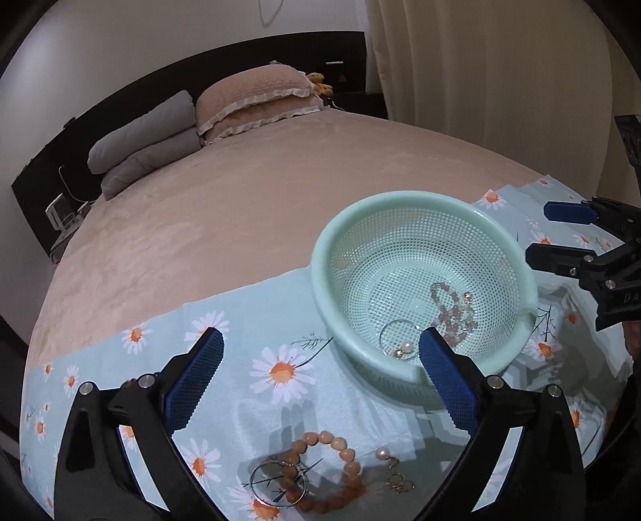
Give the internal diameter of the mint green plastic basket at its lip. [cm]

19

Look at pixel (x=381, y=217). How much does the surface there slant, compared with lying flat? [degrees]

85

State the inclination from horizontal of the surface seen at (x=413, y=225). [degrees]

85

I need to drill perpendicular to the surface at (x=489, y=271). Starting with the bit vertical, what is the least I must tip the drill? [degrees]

81

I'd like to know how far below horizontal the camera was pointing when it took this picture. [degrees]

43

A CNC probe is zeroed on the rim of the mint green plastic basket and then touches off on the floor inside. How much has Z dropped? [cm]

8

